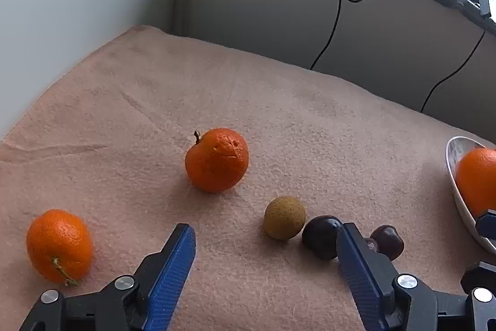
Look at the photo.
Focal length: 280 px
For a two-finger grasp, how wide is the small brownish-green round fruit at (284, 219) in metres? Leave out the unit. 0.024
